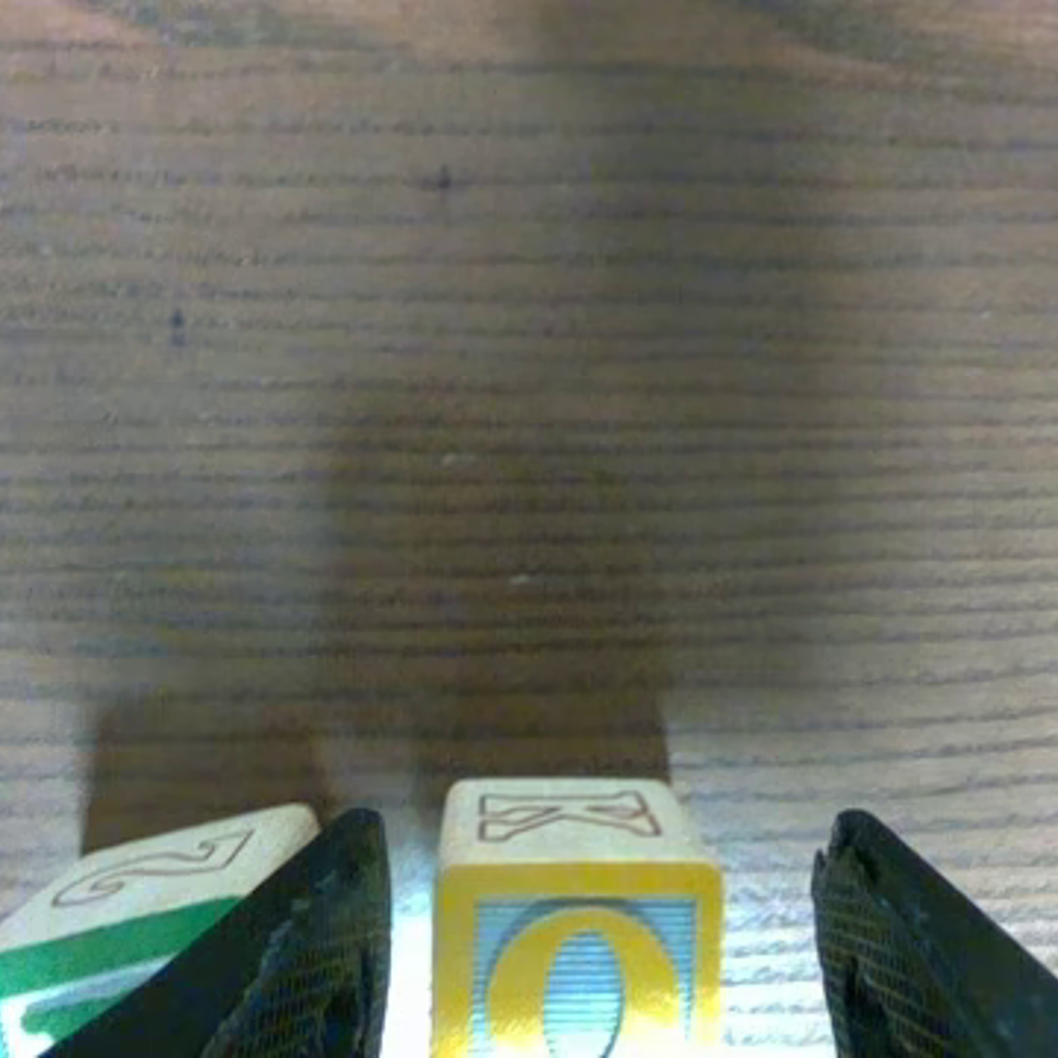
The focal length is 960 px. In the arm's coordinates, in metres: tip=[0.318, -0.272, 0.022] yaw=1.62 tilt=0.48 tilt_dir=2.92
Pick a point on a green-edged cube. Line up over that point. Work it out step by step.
Green-edged cube: at (119, 938)
Going straight down, the gripper lands at: (588, 868)
Error right in the picture ~ -0.045 m
Error up in the picture ~ -0.007 m
Picture right, in the arm's axes = (cos(yaw), sin(yaw)) = (cos(1.62), sin(1.62)) = (-0.049, 0.999)
Picture up, in the arm's axes = (-sin(yaw), cos(yaw)) = (-0.999, -0.049)
Move = error right * picture right + error up * picture up = -0.045 * (-0.049, 0.999) + (-0.007) * (-0.999, -0.049) = (0.009, -0.045) m
Goal = tip + move = (0.318, -0.272) + (0.009, -0.045) = (0.327, -0.317) m
Distance to move = sqrt(0.009**2 + (-0.045)**2) = 0.046 m
Lined up before moving (within 0.02 m)? 0.046 >= 0.02, so no
